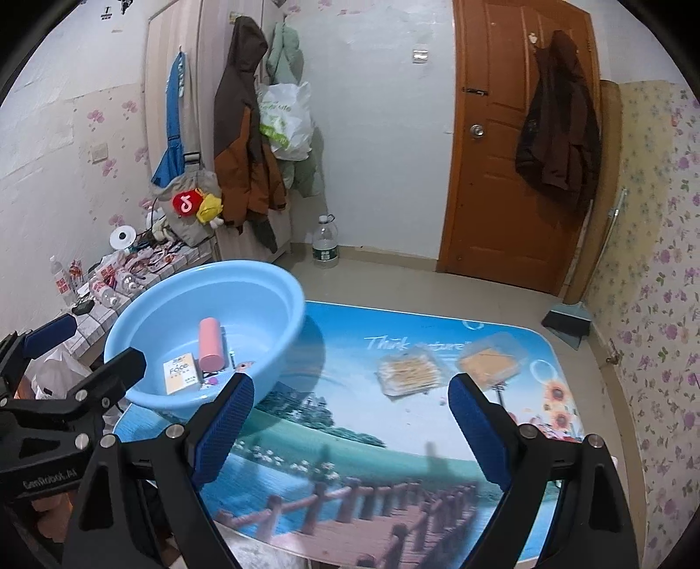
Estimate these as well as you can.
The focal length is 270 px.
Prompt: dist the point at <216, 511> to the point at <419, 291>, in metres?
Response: The estimated distance from the point at <419, 291> to the point at <216, 511> is 1.43 metres.

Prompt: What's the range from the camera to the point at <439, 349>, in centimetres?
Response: The camera sees the point at <439, 349> at a depth of 36 centimetres.

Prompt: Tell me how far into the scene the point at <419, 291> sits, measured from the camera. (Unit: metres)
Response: The point at <419, 291> lies at roughly 1.48 metres from the camera.

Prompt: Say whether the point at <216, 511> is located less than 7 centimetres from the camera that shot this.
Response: No

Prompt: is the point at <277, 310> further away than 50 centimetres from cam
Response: No

